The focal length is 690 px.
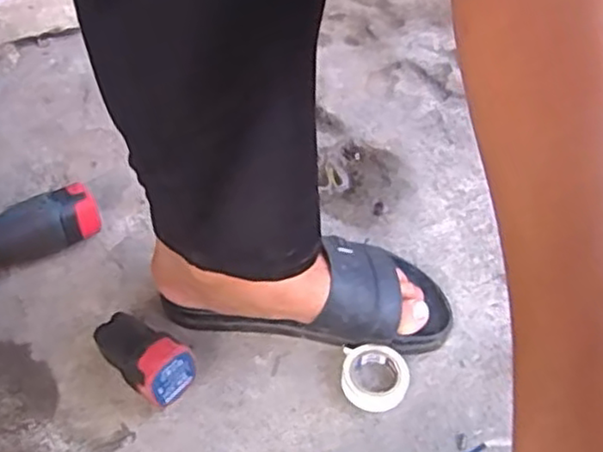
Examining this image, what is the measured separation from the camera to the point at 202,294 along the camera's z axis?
0.587 metres

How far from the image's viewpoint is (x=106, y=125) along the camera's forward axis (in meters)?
0.836

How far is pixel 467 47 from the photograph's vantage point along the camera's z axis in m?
0.273

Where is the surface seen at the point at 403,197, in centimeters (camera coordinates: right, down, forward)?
(11.5, -3.3, 77.7)

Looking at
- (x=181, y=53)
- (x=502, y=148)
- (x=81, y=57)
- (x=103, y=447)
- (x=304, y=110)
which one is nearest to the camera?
(x=502, y=148)

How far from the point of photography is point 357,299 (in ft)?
1.983

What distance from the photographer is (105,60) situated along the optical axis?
0.375 m

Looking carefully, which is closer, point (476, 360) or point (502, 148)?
point (502, 148)

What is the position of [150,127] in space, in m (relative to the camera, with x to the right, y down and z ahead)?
(-0.087, -0.057, 0.394)

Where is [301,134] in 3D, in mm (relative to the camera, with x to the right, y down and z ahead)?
(0, -56, 419)

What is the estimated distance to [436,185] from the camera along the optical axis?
0.796m

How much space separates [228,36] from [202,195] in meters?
0.118

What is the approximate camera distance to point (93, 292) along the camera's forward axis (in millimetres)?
675

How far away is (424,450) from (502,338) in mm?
147

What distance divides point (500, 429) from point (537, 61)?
44.4 centimetres

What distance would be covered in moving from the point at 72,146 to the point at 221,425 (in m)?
0.400

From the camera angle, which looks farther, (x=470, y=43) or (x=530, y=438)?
(x=470, y=43)

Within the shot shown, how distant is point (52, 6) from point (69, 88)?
0.141 metres

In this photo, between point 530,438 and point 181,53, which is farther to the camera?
point 181,53

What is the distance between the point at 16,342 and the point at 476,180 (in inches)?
20.71

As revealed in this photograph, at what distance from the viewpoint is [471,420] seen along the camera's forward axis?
0.605m

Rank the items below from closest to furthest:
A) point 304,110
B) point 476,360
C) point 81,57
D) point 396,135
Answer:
point 304,110, point 476,360, point 396,135, point 81,57

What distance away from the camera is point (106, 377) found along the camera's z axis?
0.614 meters
